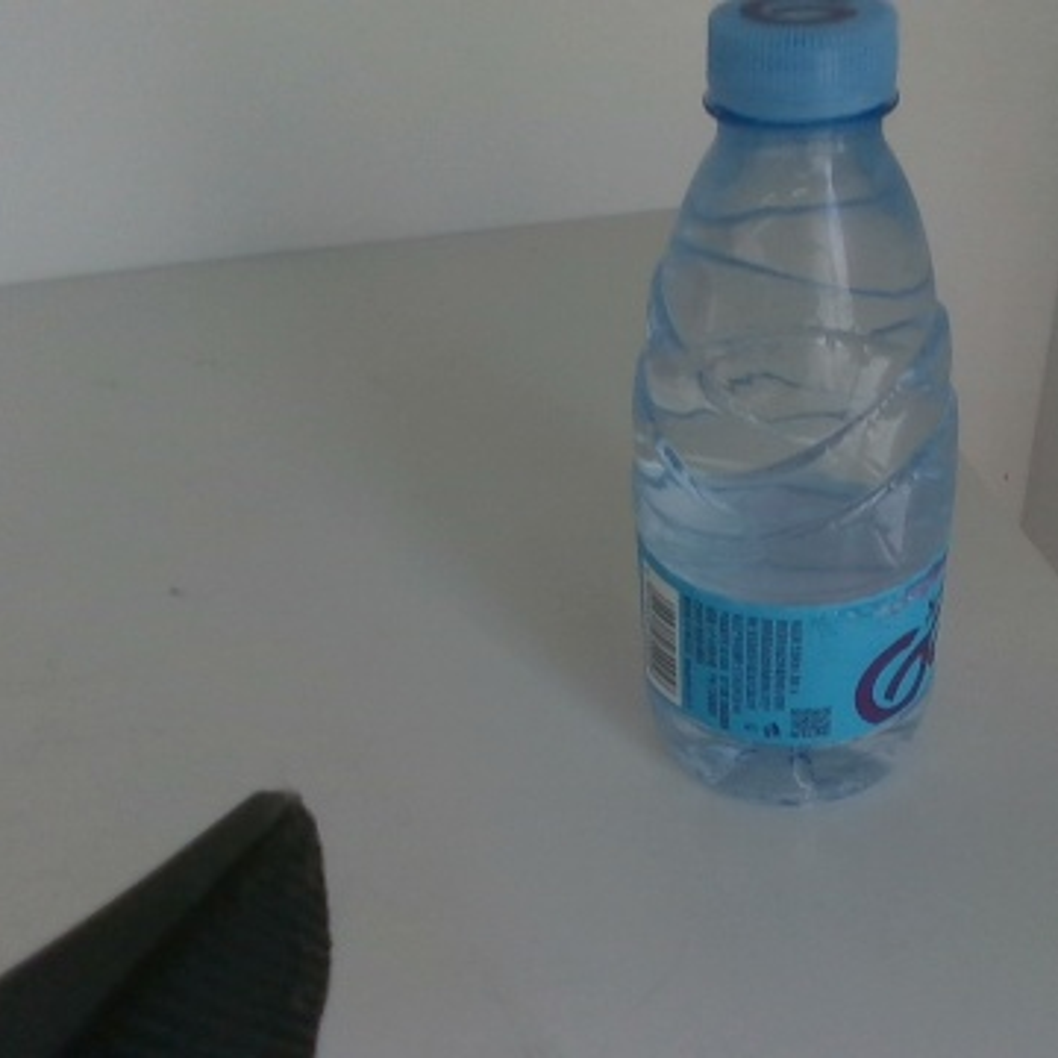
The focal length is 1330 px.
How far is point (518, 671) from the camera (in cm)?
33.7
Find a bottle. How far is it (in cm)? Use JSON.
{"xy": [794, 398], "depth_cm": 23.6}
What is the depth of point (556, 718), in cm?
32.4
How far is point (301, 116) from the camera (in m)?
0.513
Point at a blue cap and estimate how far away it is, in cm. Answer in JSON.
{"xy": [803, 54], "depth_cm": 20.9}
